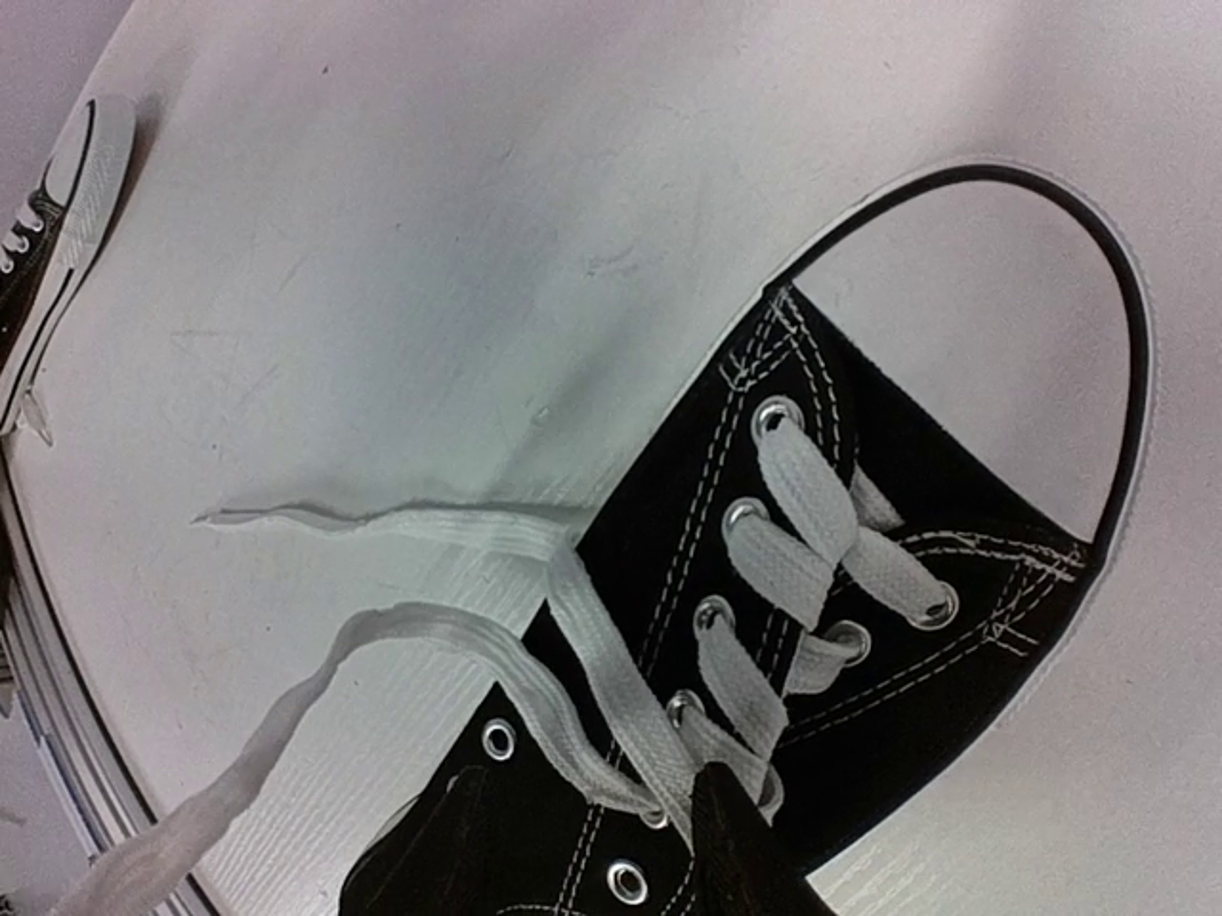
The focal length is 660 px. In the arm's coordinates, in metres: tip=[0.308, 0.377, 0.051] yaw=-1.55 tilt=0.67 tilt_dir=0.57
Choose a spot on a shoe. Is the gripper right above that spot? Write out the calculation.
Shoe: pixel (52, 243)
Spot straight below the gripper: (626, 773)
Offset right in the picture ≈ -0.322 m
Offset up in the picture ≈ 0.183 m
Picture right, in the arm's axes = (cos(yaw), sin(yaw)) = (cos(-1.55), sin(-1.55)) = (0.021, -1.000)
Picture up, in the arm's axes = (-sin(yaw), cos(yaw)) = (1.000, 0.021)
Move = offset right · picture right + offset up · picture up = -0.322 · (0.021, -1.000) + 0.183 · (1.000, 0.021) = (0.176, 0.326) m
New position = tip + move = (0.308, 0.377) + (0.176, 0.326) = (0.484, 0.703) m
Length of the move = √(0.176² + 0.326²) = 0.370 m
Lined up (within 0.02 m)? 0.370 ≥ 0.02, so no
